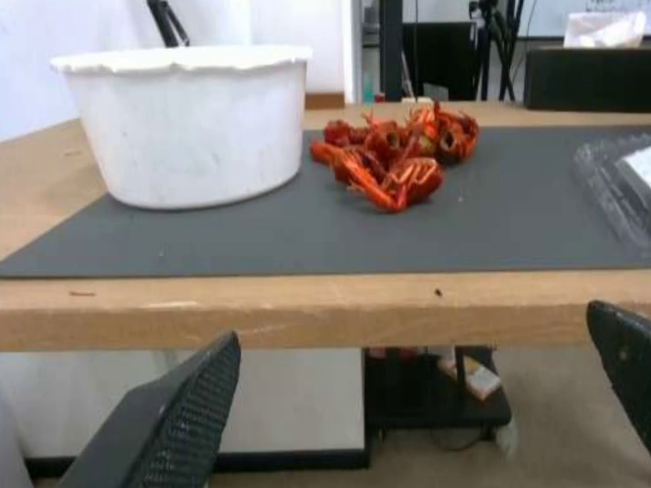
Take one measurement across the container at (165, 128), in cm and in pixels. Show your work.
Physical size ≈ 18.0 cm
Opposite edges: (86, 131), (301, 123)
Apparent size = √((301 - 86)² + (131 - 123)²) = 215 px
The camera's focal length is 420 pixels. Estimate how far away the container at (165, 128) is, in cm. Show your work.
Distance = focal length · physical size / apparent size = 420 · 18.0 / 215 = 35.2 cm
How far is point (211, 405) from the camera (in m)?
0.10
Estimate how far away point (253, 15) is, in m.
0.76
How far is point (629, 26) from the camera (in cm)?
71.0
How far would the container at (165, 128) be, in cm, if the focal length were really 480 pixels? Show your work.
Distance = focal length · physical size / apparent size = 480 · 18.0 / 215 = 40.2 cm
